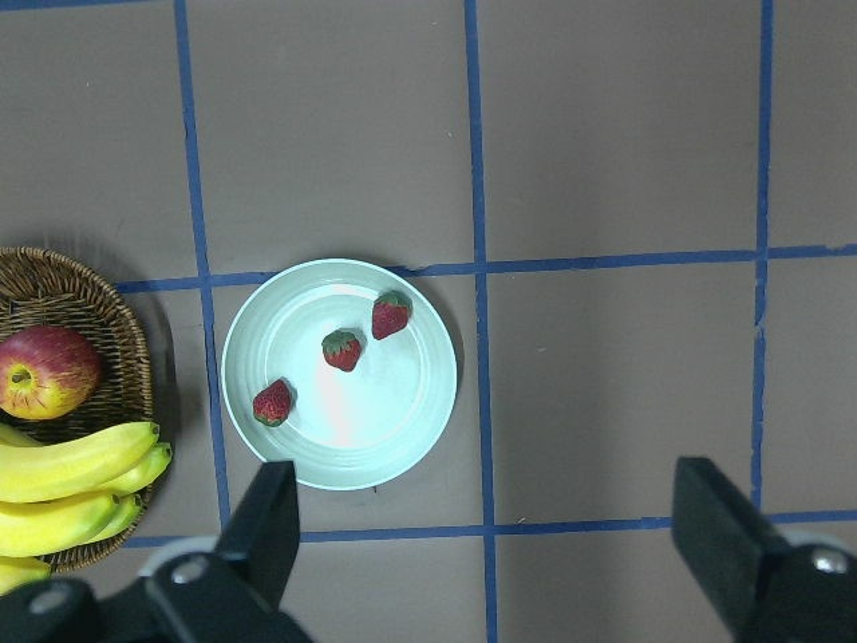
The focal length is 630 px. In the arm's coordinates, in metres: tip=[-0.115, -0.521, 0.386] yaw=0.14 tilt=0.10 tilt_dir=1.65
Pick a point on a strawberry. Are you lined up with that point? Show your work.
Strawberry: pixel (340, 347)
Going straight down, the gripper lands at: (461, 318)
Error right in the picture ~ -0.100 m
Error up in the picture ~ -0.019 m
Picture right, in the arm's axes = (cos(yaw), sin(yaw)) = (cos(0.14), sin(0.14)) = (0.990, 0.140)
Picture up, in the arm's axes = (-sin(yaw), cos(yaw)) = (-0.140, 0.990)
Move = error right * picture right + error up * picture up = -0.100 * (0.990, 0.140) + (-0.019) * (-0.140, 0.990) = (-0.096, -0.033) m
Target = tip + move = (-0.115, -0.521) + (-0.096, -0.033) = (-0.211, -0.554) m
Length of the move = sqrt((-0.096)**2 + (-0.033)**2) = 0.102 m
Lined up (within 0.02 m)? 0.102 >= 0.02, so no
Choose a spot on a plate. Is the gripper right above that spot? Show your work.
Plate: pixel (362, 425)
Going straight down, the gripper lands at: (461, 318)
Error right in the picture ~ -0.088 m
Error up in the picture ~ -0.093 m
Picture right, in the arm's axes = (cos(yaw), sin(yaw)) = (cos(0.14), sin(0.14)) = (0.990, 0.140)
Picture up, in the arm's axes = (-sin(yaw), cos(yaw)) = (-0.140, 0.990)
Move = error right * picture right + error up * picture up = -0.088 * (0.990, 0.140) + (-0.093) * (-0.140, 0.990) = (-0.074, -0.104) m
Target = tip + move = (-0.115, -0.521) + (-0.074, -0.104) = (-0.189, -0.625) m
Length of the move = sqrt((-0.074)**2 + (-0.104)**2) = 0.128 m
Lined up (within 0.02 m)? 0.128 >= 0.02, so no
